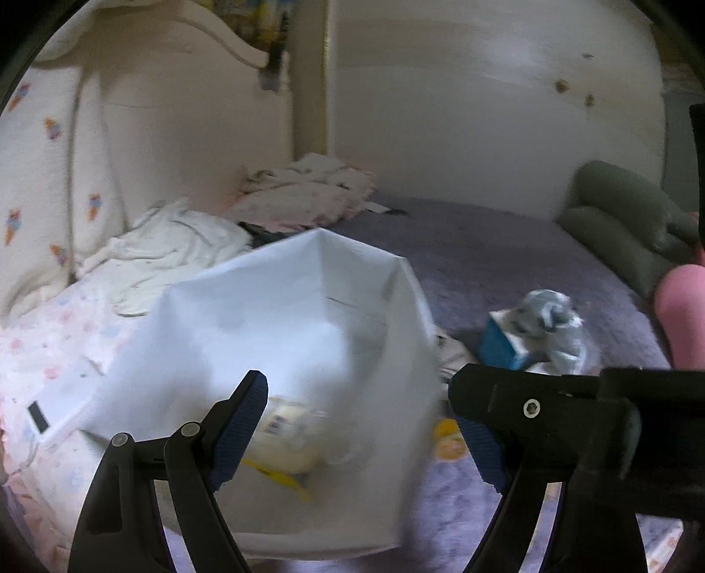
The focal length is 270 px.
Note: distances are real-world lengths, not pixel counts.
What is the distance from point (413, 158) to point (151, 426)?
47.44 inches

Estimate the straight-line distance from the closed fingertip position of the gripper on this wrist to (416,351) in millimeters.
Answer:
102

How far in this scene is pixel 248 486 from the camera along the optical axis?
0.216 metres

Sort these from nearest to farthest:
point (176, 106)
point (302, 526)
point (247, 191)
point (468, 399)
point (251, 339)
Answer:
point (468, 399), point (302, 526), point (251, 339), point (176, 106), point (247, 191)

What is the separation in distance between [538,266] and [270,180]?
31.83 inches

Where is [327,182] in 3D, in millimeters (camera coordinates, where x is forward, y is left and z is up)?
(819, 88, 386)

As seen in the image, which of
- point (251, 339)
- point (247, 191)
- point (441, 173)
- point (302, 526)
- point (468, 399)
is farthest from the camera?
point (441, 173)

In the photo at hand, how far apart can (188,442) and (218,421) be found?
0.013m

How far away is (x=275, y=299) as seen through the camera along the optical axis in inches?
12.36

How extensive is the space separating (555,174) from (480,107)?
444 mm

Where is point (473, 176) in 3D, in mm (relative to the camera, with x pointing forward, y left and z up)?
(1001, -513, 539)

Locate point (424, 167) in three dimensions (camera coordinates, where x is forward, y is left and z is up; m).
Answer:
(1.041, -0.301, 0.576)

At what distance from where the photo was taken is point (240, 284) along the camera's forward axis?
275 mm

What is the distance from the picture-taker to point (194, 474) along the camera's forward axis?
50 mm

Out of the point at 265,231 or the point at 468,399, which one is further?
the point at 265,231

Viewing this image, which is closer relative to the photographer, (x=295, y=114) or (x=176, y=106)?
(x=176, y=106)

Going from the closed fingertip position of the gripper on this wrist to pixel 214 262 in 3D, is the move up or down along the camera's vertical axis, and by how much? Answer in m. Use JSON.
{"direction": "up", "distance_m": 0.100}

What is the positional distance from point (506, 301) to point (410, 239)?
12.70 inches

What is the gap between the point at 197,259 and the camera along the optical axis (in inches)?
15.64

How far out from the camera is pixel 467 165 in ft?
3.231

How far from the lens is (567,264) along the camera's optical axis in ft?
2.104

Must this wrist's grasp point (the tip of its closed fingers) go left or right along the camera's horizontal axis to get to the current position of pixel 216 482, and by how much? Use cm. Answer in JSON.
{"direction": "left", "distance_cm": 4.0}

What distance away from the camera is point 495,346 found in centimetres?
27.1

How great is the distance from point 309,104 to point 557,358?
1246mm

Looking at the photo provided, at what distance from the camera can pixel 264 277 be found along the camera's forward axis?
0.943ft

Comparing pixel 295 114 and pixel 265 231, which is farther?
pixel 295 114

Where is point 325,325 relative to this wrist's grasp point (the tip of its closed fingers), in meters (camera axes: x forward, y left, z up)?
(0.257, 0.041, 0.000)
